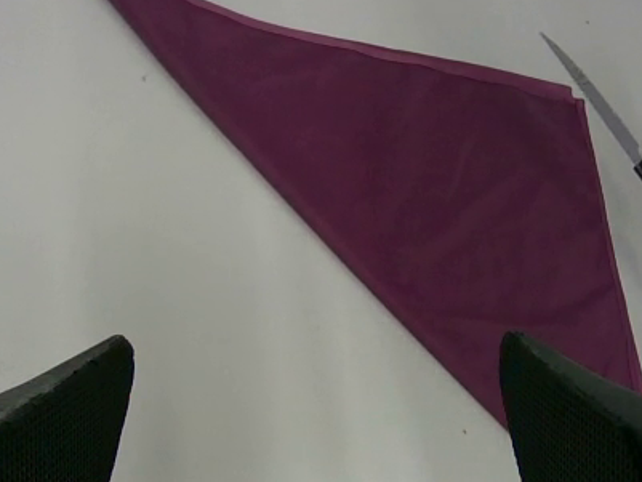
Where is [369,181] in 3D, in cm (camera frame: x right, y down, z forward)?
(3.9, -4.9, 52.1)

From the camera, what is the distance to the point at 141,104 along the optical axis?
476 mm

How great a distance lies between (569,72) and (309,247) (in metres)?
0.373

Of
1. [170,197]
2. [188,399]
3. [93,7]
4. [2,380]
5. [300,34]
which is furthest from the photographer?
[300,34]

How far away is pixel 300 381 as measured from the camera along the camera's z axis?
0.435 m

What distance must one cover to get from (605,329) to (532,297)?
7.7 cm

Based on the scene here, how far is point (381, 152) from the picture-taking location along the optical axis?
53.6 cm

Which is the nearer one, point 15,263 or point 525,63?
point 15,263

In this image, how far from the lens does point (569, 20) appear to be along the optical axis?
69.7cm

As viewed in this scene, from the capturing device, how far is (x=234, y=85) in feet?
1.677

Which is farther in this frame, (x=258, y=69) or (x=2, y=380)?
(x=258, y=69)

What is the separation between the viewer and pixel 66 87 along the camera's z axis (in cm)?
46.1

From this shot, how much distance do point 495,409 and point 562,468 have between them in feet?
1.288

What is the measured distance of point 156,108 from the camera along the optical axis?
1.573 feet

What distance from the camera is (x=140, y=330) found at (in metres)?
0.411

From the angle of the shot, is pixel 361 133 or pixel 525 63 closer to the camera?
pixel 361 133

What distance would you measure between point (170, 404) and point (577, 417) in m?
0.337

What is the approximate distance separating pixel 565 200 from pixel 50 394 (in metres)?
0.561

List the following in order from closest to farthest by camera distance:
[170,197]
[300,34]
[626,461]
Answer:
[626,461], [170,197], [300,34]

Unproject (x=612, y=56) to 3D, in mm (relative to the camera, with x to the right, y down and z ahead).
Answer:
(322, -204, 699)

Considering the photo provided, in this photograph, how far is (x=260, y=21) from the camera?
54.5 cm

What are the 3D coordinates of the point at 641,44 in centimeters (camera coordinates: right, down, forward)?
(36.9, -22.7, 72.7)

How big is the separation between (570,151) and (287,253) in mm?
322
